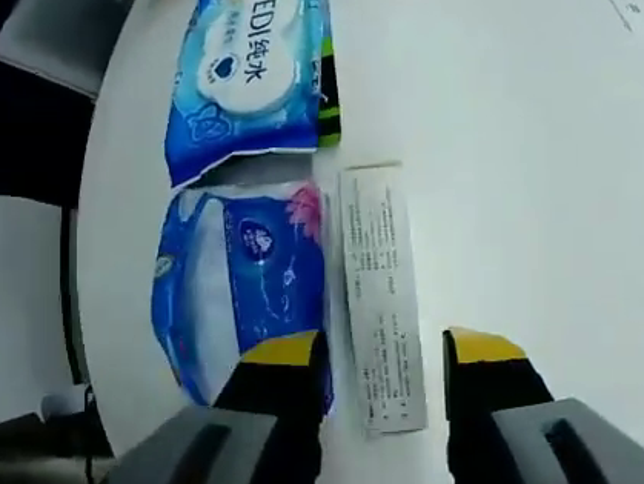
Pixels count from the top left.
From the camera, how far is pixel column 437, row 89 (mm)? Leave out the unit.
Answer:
192
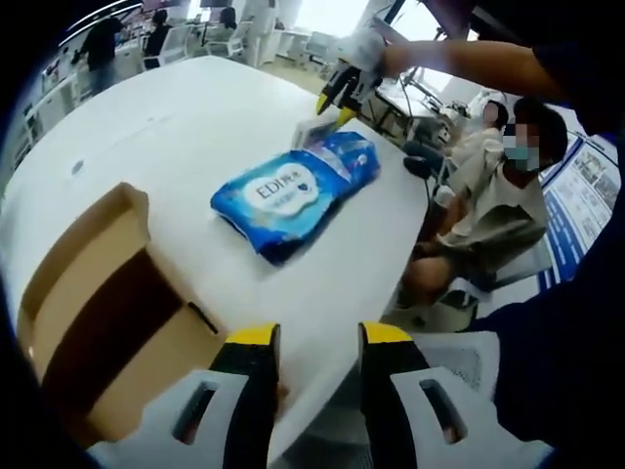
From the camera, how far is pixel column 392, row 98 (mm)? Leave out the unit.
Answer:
529
